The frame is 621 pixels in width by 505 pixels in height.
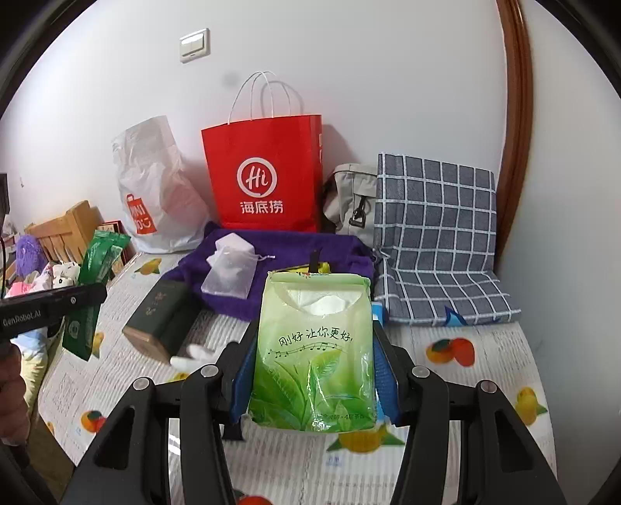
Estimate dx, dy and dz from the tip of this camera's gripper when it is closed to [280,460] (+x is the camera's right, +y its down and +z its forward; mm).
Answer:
(-39, 178, 66)

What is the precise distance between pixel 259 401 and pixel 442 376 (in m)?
0.286

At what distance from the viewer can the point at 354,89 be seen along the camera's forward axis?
1.391 feet

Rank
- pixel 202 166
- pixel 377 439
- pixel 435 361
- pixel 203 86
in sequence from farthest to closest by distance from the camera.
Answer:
pixel 202 166 → pixel 203 86 → pixel 435 361 → pixel 377 439

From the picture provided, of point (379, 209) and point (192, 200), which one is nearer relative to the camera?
point (379, 209)

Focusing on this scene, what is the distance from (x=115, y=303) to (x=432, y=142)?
0.817 meters

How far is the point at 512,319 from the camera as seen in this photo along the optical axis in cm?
31.0

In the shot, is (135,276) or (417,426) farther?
(135,276)

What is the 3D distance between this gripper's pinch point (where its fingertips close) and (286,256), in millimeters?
371

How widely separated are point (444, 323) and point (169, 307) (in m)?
0.418

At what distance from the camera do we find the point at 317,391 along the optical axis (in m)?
0.084

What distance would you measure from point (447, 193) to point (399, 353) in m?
0.405

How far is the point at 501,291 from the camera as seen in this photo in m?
0.349

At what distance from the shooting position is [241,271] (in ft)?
1.407

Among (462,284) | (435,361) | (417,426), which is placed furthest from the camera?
(462,284)

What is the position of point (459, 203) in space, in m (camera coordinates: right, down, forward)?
(0.275, -0.116, 0.388)

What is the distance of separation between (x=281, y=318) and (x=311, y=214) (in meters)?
0.411

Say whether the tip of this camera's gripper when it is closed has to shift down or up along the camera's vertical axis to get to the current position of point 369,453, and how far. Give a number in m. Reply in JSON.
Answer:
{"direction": "down", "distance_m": 0.173}

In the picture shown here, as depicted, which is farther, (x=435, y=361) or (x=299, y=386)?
(x=435, y=361)

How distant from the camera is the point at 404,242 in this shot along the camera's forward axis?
0.410 m

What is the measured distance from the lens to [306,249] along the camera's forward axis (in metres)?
0.497

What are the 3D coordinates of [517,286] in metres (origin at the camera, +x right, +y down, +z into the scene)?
(0.528, 0.058, 0.458)

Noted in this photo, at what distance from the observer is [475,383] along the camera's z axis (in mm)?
248

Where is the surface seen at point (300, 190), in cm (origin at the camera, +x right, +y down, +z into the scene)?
(-3.0, -14.6, 45.9)

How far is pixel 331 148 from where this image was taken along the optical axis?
1.683 feet

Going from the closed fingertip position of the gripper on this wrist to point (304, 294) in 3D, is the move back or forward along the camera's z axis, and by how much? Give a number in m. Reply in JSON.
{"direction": "back", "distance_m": 0.026}

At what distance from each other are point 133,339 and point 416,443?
1.237 ft
